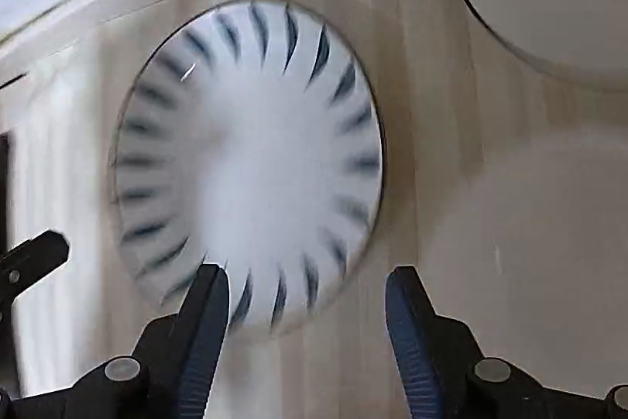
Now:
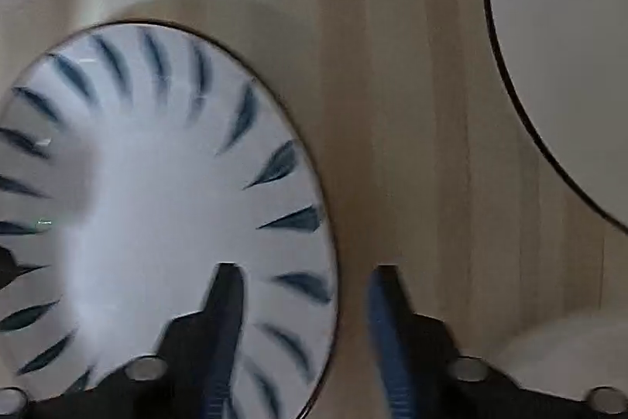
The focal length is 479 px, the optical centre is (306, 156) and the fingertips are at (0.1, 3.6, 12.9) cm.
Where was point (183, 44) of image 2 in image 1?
[280, 16]
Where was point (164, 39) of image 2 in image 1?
[267, 14]
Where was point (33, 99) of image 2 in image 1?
[166, 67]
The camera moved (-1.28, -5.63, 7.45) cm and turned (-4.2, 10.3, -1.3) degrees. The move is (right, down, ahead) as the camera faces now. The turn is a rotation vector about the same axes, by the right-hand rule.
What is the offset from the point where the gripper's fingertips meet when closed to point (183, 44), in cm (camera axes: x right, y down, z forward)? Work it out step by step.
Match in image 1: (280, 16)
Lens distortion: small
Corrected for the turn = (280, 16) rotated by (4.2, -10.3, 1.3) degrees = (194, -29)
Parallax in y = -29 - 44 = -73 px
Pixels from centre = -29 - 156 = -185 px
Depth = (focal length · move down - pixels from centre · move ahead) / parallax = (479 · (-5.63) - (-185) · 7.45) / (-73) = (-2696.77 - (-1378.25)) / (-73) = -1318.52 / (-73) = 18.1 cm
Right of the camera ≈ -4.9 cm
Down from the camera ≈ -4.4 cm
From the fingertips = (right, down, depth) - fingertips = (-4.9, -4.4, 18.1) - (0.1, 3.6, 12.9) = (-5.0, -8.0, 5.2) cm
Is that point where the fingertips would close? no
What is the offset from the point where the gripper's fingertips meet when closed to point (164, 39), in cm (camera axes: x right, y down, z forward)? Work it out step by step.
Match in image 1: (267, 14)
Lens distortion: small
Corrected for the turn = (267, 14) rotated by (4.2, -10.3, 1.3) degrees = (180, -32)
Parallax in y = -32 - 39 = -71 px
Pixels from centre = -32 - 156 = -188 px
Depth = (focal length · move down - pixels from centre · move ahead) / parallax = (479 · (-5.63) - (-188) · 7.45) / (-71) = (-2696.77 - (-1400.6)) / (-71) = -1296.17 / (-71) = 18.3 cm
Right of the camera ≈ -5.7 cm
Down from the camera ≈ -4.7 cm
From the fingertips = (right, down, depth) - fingertips = (-5.7, -4.7, 18.3) - (0.1, 3.6, 12.9) = (-5.8, -8.3, 5.4) cm
Is that point where the fingertips would close? no
